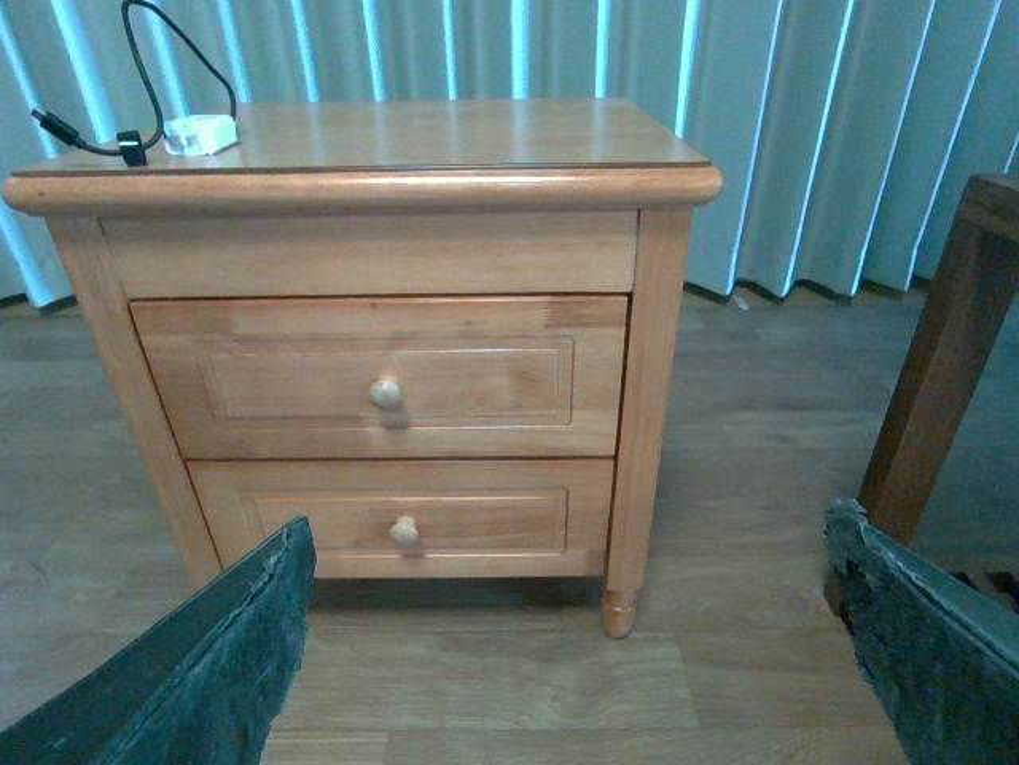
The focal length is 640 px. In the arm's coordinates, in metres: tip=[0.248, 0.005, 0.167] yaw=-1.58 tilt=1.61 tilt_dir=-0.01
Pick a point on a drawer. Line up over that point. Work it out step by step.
Drawer: pixel (480, 384)
Going straight down, the gripper lands: below the image
Gap right in the image ≈ -0.040 m
Gap up in the image ≈ 0.368 m
Image right, in the arm's axes = (cos(yaw), sin(yaw)) = (cos(-1.58), sin(-1.58)) = (-0.009, -1.000)
Image up, in the arm's axes = (-sin(yaw), cos(yaw)) = (1.000, -0.009)
Move = gap right × image right + gap up × image up = -0.040 × (-0.009, -1.000) + 0.368 × (1.000, -0.009) = (0.368, 0.037) m
New position = tip + move = (0.248, 0.005) + (0.368, 0.037) = (0.616, 0.042) m
Distance to move = √(0.368² + 0.037²) = 0.370 m
Lined up to begin with (within 0.02 m)? 0.370 ≥ 0.02, so no
